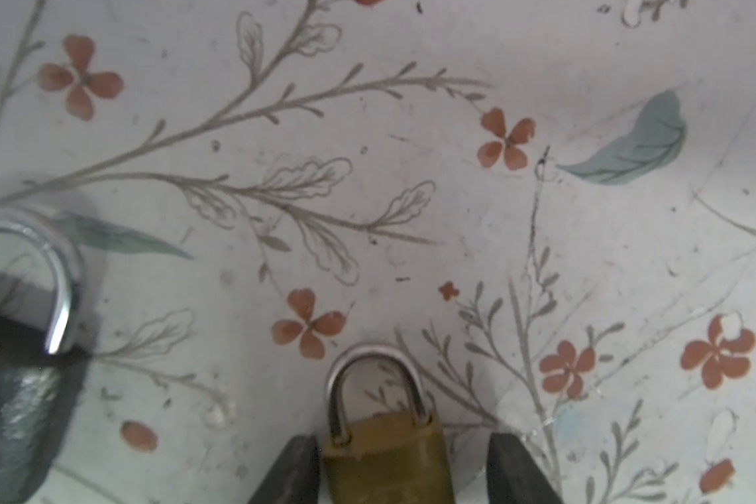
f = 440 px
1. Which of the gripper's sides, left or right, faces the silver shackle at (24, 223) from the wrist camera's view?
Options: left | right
left
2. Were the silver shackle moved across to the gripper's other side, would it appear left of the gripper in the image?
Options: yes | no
no
